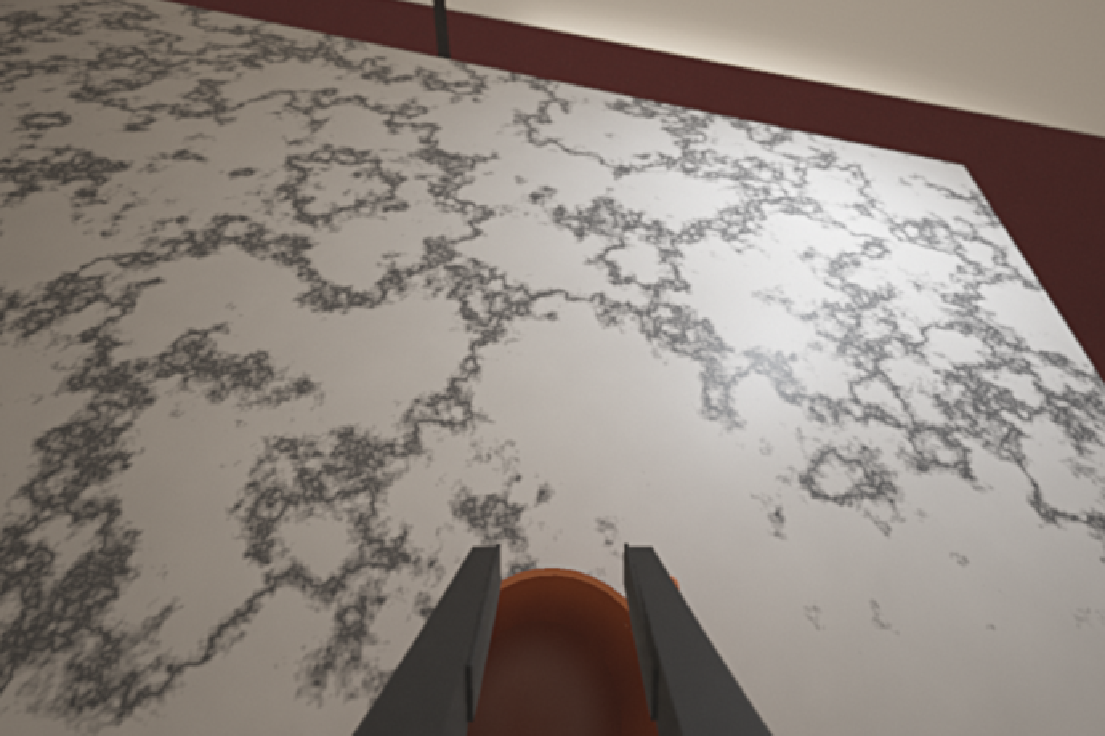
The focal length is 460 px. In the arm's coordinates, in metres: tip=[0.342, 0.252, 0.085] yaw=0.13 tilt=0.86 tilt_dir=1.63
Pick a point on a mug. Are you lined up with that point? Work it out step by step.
Mug: pixel (562, 661)
Spot straight below the gripper: (532, 662)
Offset right in the image ≈ 0.016 m
Offset up in the image ≈ 0.000 m
Image right, in the arm's axes = (cos(yaw), sin(yaw)) = (cos(0.13), sin(0.13)) = (0.992, 0.130)
Image up, in the arm's axes = (-sin(yaw), cos(yaw)) = (-0.130, 0.992)
Move = offset right × image right + offset up × image up = 0.016 × (0.992, 0.130) + 0.000 × (-0.130, 0.992) = (0.016, 0.002) m
Target = tip + move = (0.342, 0.252) + (0.016, 0.002) = (0.358, 0.254) m
Distance to move = √(0.016² + 0.002²) = 0.016 m
Lined up (within 0.02 m)? 0.016 < 0.02, so yes
